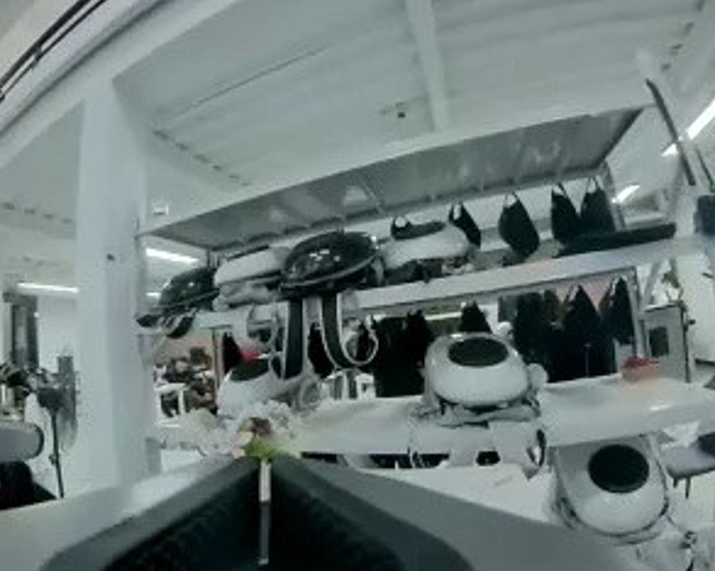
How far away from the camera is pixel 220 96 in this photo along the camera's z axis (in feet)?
6.710

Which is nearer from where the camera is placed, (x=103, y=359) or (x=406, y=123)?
(x=103, y=359)

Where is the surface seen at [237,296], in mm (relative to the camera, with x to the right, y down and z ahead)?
(-383, 36, 1149)

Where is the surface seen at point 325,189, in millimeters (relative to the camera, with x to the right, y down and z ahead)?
(-103, -334, 1257)

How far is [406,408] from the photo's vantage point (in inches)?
51.44

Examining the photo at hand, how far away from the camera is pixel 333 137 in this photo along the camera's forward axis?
2.857 meters

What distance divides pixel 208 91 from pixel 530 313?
2097 mm

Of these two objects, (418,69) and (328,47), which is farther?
(418,69)

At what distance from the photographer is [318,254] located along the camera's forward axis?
1060 millimetres

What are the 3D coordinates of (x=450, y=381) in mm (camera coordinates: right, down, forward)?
(264, 267, 1037)

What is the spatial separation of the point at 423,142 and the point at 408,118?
1885mm

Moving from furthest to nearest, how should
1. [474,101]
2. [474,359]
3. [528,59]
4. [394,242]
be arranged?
1. [474,101]
2. [528,59]
3. [394,242]
4. [474,359]

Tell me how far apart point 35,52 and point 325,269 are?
10.754 feet

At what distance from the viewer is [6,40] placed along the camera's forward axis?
2.567m

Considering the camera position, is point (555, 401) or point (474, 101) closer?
point (555, 401)

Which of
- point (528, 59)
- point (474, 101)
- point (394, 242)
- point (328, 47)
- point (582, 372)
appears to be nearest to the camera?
point (394, 242)

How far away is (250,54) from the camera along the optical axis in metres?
1.720

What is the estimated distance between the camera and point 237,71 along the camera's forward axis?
1865 mm

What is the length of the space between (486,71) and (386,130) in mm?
888

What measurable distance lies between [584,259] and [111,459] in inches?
66.55

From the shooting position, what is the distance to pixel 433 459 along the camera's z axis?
0.981 metres

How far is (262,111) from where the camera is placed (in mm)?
2303

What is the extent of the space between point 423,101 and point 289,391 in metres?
2.208
